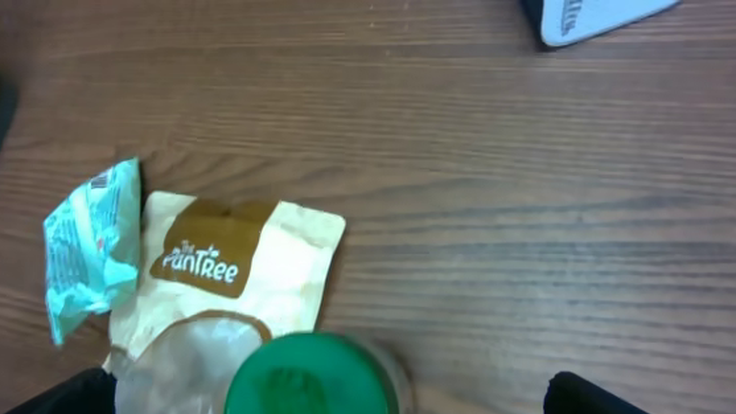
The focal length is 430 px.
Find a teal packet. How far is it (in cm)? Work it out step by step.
Location: (90, 229)
Edges: (46, 251), (139, 251)
Span in the image = 139 - 46 = 93 px
True span ≈ 5.8 cm
Depth = focal length * true span / span in the image = 430 * 5.8 / 93 = 26.8 cm
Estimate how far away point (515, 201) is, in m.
0.241
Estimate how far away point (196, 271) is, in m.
0.250
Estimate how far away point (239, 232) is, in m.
0.251
